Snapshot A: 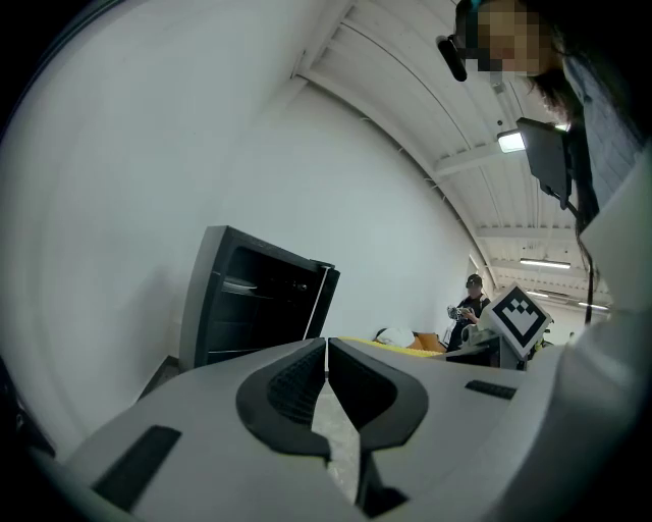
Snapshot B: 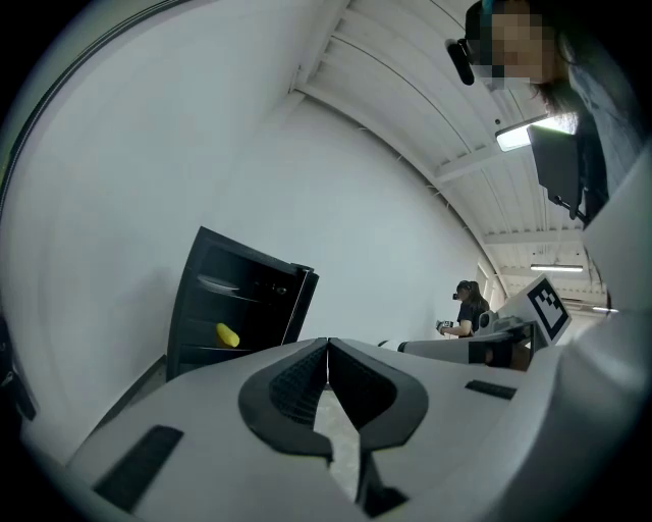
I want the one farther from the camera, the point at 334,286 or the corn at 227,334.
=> the point at 334,286
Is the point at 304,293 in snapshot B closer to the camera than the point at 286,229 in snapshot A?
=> yes
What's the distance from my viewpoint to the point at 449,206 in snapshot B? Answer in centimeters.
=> 192 cm
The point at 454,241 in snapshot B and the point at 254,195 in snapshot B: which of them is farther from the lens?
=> the point at 454,241 in snapshot B
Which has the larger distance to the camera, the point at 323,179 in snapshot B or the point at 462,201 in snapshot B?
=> the point at 462,201 in snapshot B
